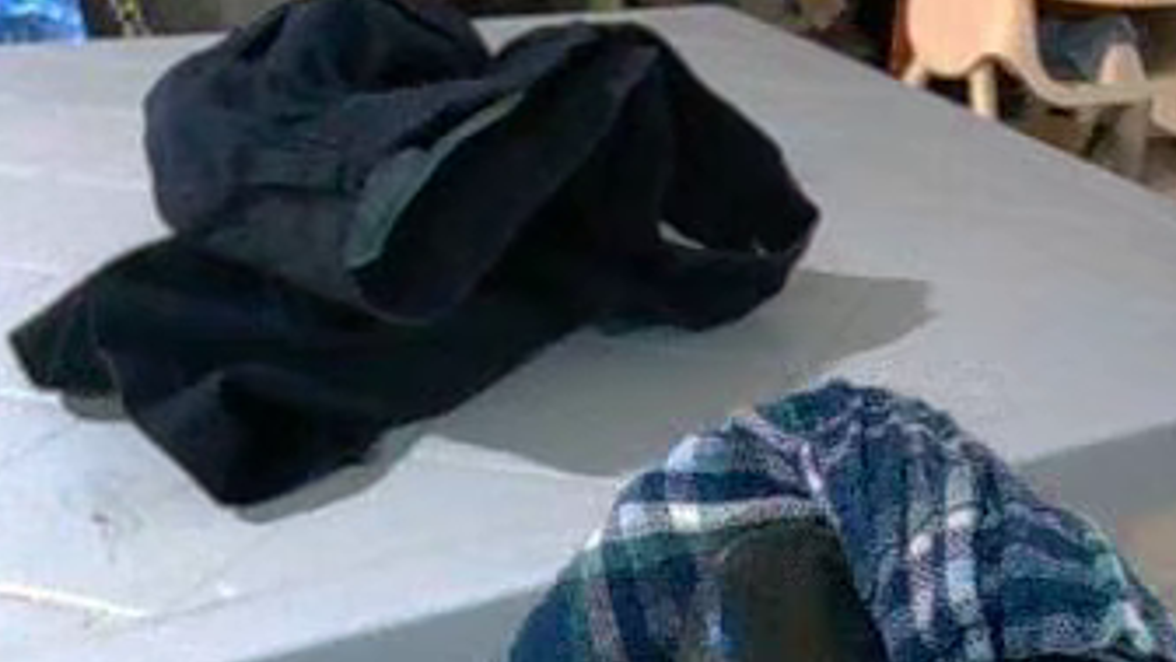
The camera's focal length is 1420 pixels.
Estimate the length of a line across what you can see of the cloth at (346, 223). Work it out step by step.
Actual size ≈ 28.9 cm
Edge pixels: (19, 351), (705, 85)
Apparent size = √((705 - 19)² + (351 - 85)²) = 736 px
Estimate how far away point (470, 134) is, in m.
0.50
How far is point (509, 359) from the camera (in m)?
0.56
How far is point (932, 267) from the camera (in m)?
0.71
